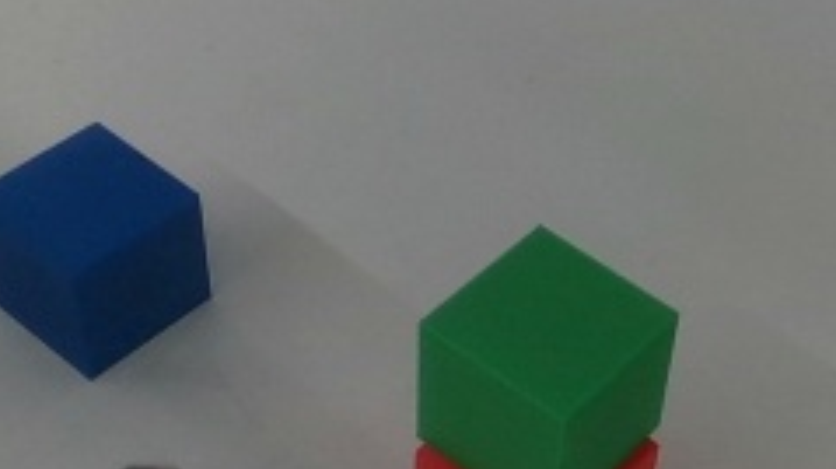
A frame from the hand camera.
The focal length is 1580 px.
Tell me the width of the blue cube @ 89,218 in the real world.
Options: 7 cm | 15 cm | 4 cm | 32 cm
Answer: 7 cm
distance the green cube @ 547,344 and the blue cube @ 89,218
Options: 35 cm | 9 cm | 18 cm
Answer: 18 cm
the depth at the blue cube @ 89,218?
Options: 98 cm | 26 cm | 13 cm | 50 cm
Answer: 50 cm
